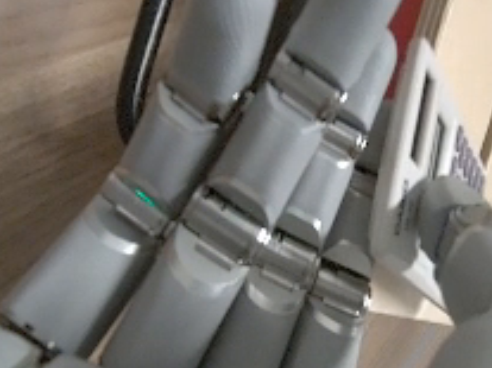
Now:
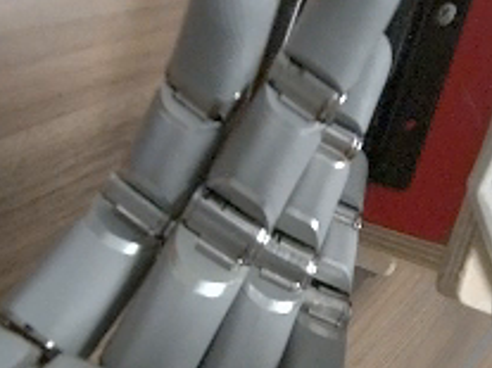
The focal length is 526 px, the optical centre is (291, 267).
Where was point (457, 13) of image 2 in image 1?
out of view
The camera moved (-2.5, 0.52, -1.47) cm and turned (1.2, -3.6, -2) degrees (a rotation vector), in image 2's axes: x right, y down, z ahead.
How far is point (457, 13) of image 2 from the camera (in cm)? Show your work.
In image 1: out of view, so can't triangulate
Estimated depth: about 19.2 cm
